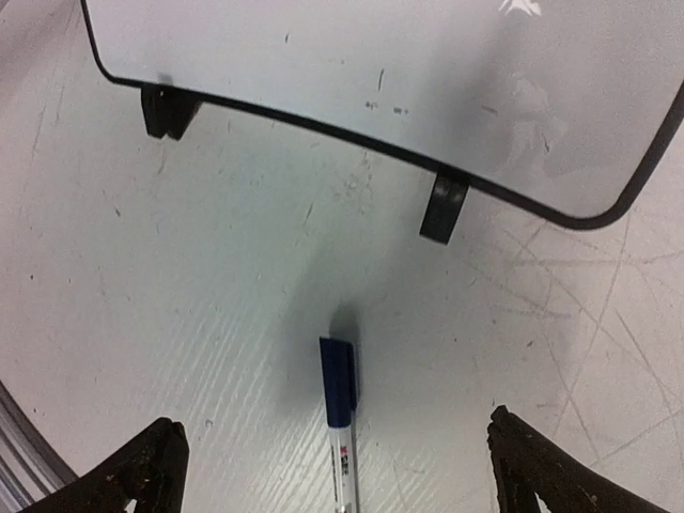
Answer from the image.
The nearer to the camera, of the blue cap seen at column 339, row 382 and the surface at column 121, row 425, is the blue cap seen at column 339, row 382.
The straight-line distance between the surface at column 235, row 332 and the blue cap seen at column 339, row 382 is 2.3 inches.
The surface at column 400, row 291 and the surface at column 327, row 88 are 3.8 inches apart.
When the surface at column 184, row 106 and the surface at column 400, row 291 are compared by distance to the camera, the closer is the surface at column 400, row 291.
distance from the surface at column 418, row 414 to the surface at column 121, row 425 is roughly 6.8 inches
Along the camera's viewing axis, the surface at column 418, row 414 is 6.2 inches out.
